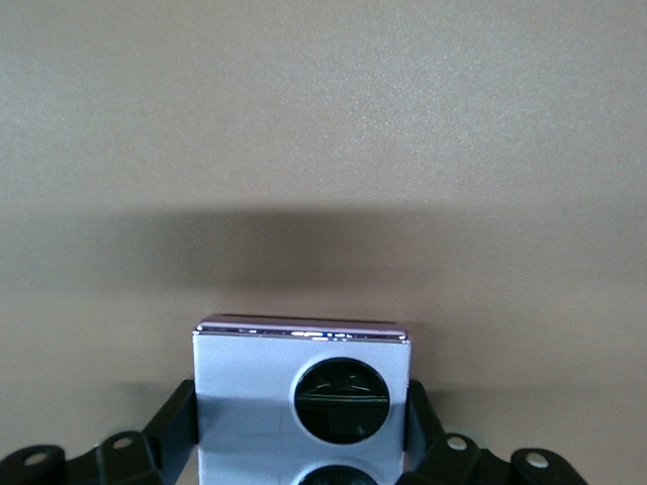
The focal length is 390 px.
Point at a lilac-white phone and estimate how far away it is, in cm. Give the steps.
Location: (301, 393)
Endpoints: (197, 400), (405, 400)
Size in pixels = 405 - 197 = 208 px
Actual size ≈ 6.9 cm
Distance from the camera = focal length * actual size / size in pixels = 390 * 6.9 / 208 = 12.9 cm
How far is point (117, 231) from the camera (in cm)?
14.0
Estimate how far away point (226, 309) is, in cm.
14.3
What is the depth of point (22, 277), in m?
0.145
